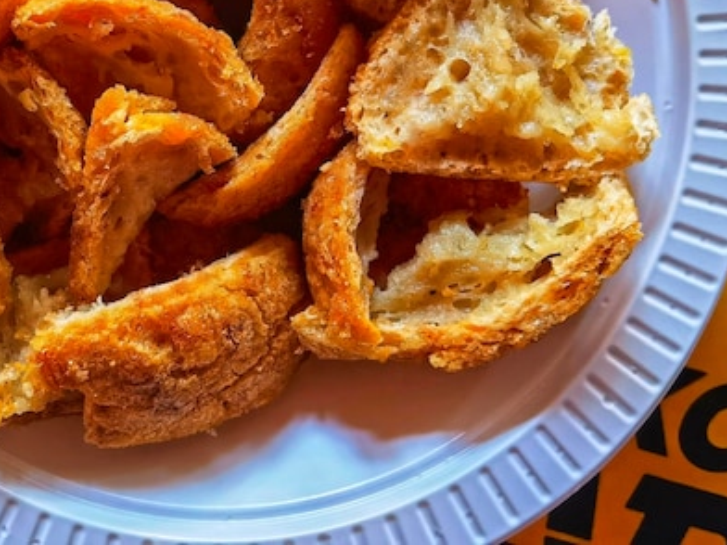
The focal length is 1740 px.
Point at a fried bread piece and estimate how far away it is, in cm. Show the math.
Pixel: (453, 269)
Endpoints: (308, 284), (631, 251)
Size in pixels = √((631 - 308)² + (284 - 251)²) = 325 px
True size ≈ 5.2 cm
Distance = focal length · true size / size in pixels = 1740 · 5.2 / 325 = 27.8 cm
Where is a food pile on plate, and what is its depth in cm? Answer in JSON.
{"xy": [227, 86], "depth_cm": 27.5}
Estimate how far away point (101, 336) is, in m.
0.271
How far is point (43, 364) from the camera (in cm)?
27.2
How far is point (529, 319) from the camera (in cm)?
27.6
